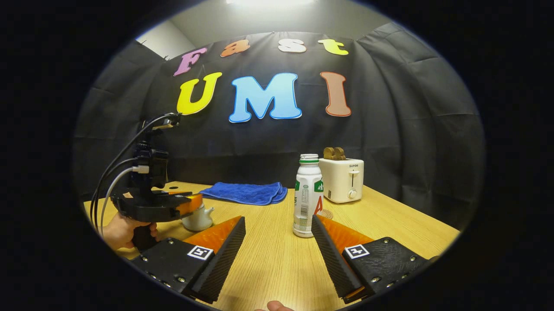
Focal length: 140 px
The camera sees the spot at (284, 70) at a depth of 60.3 cm.
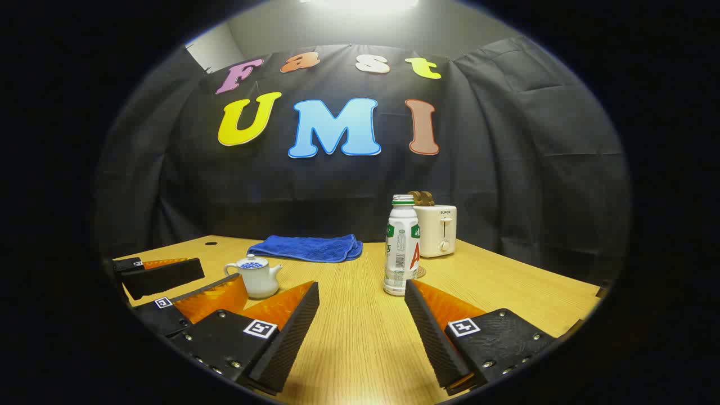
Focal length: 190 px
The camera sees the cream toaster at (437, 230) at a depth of 46.4 cm.
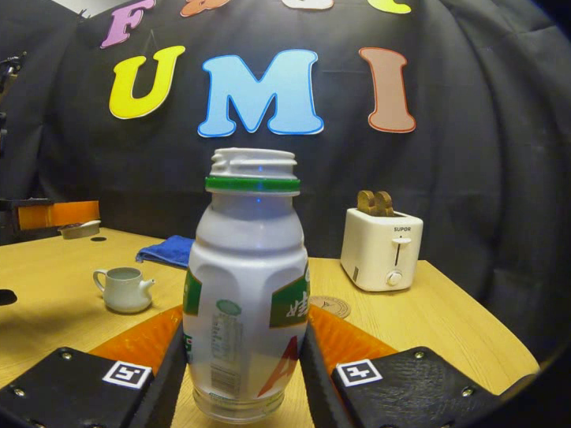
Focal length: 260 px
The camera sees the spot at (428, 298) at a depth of 43.0 cm.
